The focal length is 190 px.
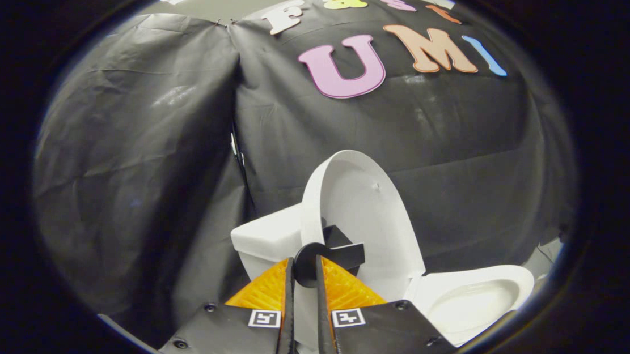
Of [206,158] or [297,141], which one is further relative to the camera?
[297,141]

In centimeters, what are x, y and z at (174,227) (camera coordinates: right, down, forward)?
(-38.0, 15.2, 37.9)

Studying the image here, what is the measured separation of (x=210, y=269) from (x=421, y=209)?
2.403 feet

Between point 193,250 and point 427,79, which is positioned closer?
point 193,250

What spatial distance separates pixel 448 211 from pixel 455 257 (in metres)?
0.255

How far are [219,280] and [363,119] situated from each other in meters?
0.745

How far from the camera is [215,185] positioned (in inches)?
22.09

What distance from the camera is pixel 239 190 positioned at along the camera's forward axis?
25.28 inches

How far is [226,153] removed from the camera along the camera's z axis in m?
0.636

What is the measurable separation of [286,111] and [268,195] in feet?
1.263

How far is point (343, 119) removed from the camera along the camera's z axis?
2.056 ft

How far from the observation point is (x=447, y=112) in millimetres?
501

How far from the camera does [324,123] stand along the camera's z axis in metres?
0.648

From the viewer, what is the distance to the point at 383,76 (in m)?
0.541

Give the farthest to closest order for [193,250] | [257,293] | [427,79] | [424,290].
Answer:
[427,79] → [193,250] → [424,290] → [257,293]

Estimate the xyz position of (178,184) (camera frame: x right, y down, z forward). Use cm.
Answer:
(-38.5, 1.9, 42.2)

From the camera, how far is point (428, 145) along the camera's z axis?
0.554 meters

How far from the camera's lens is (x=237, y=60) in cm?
65.6

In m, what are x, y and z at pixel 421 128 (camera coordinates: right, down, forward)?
(0.367, -0.197, 0.551)

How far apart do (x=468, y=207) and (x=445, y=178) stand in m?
0.175

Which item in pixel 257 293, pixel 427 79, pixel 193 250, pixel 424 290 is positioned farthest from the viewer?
pixel 427 79

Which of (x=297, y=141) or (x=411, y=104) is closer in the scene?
(x=411, y=104)

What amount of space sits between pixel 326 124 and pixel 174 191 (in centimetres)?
55.6
